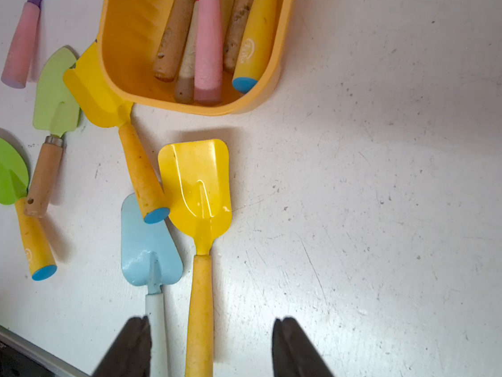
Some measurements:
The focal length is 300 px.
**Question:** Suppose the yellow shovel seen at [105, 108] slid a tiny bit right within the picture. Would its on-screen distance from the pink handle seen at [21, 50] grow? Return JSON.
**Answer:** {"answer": "yes"}

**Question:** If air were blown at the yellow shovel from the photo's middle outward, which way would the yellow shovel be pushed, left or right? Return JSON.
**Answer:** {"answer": "left"}

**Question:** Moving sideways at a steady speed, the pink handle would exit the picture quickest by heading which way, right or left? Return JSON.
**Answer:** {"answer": "left"}

